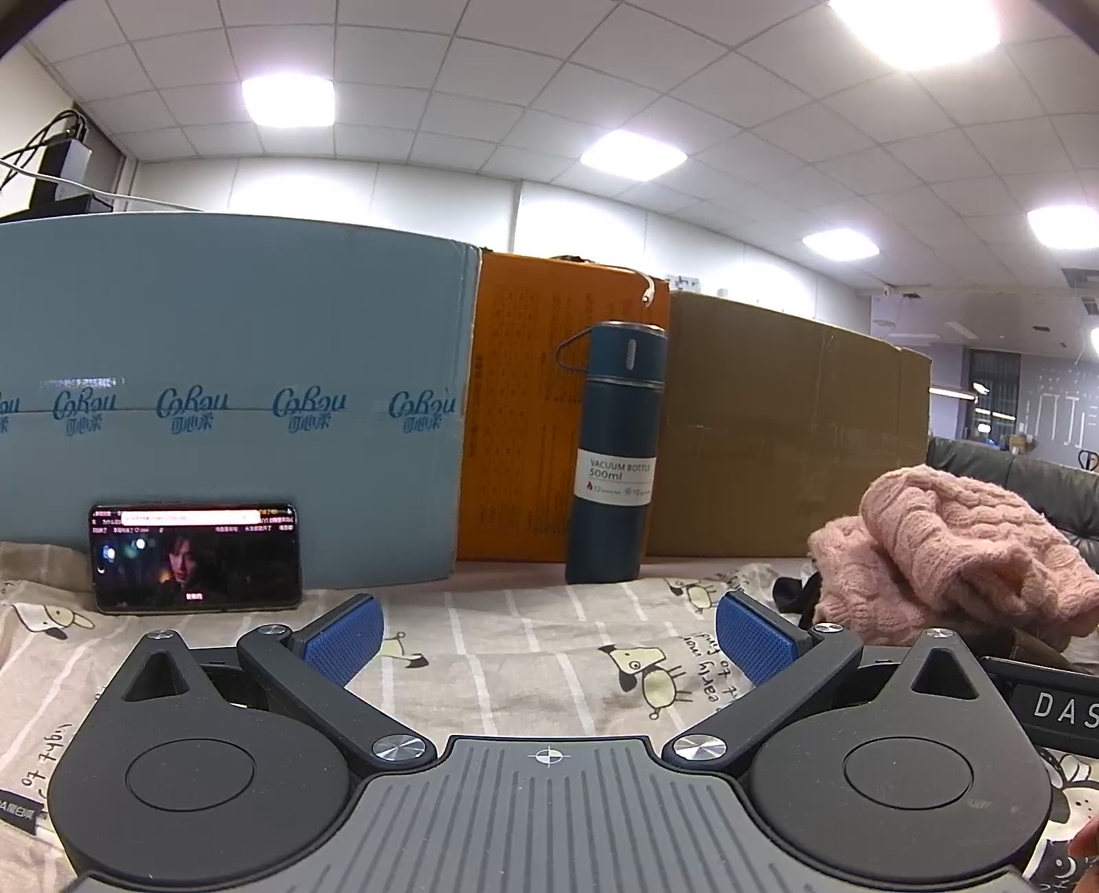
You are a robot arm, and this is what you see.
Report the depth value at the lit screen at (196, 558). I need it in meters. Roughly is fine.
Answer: 0.29 m
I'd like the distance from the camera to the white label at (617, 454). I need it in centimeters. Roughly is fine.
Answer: 41 cm
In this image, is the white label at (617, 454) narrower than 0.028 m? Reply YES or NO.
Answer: NO
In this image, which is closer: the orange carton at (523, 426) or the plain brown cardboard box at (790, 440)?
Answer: the orange carton
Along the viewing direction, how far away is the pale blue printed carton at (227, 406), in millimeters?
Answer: 302 mm
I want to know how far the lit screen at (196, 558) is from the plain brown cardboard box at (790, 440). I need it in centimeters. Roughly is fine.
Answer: 58 cm
